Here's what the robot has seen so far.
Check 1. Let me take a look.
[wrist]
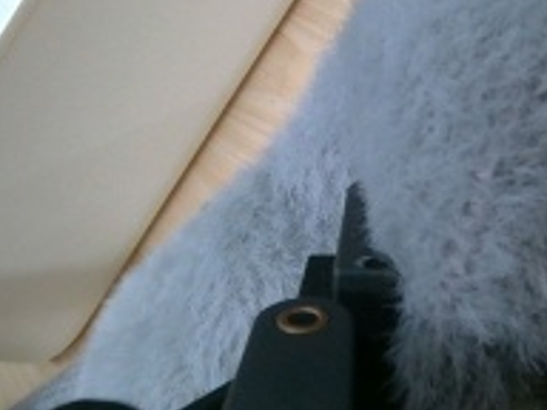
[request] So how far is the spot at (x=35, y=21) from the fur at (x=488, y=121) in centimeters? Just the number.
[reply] 18.1
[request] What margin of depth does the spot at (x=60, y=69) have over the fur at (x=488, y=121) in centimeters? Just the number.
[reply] 15.5
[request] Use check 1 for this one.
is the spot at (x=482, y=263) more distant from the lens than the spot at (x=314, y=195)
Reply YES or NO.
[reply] NO
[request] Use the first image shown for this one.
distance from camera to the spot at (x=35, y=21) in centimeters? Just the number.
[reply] 21.5
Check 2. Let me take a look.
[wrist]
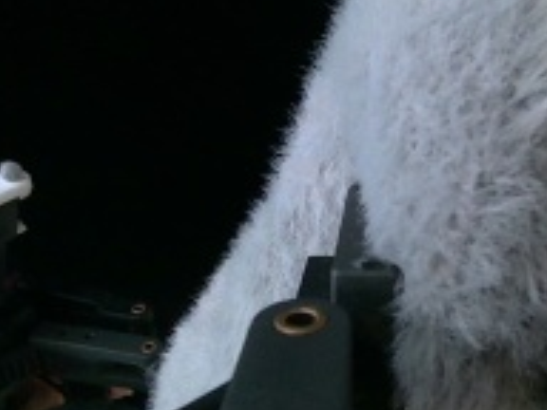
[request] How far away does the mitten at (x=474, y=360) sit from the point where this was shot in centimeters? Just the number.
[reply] 7.4
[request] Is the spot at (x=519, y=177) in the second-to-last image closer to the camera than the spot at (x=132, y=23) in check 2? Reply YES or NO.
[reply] YES
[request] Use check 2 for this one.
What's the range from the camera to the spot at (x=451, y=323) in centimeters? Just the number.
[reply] 7.4
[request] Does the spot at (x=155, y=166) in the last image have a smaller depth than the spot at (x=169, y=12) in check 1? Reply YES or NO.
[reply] NO
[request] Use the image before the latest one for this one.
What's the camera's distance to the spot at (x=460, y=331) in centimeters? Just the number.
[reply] 7.2
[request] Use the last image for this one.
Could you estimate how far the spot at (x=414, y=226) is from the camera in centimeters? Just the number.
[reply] 7.8
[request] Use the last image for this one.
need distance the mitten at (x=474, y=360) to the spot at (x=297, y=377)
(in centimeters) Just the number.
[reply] 2.5
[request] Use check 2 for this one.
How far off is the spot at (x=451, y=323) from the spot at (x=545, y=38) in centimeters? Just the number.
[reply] 3.7
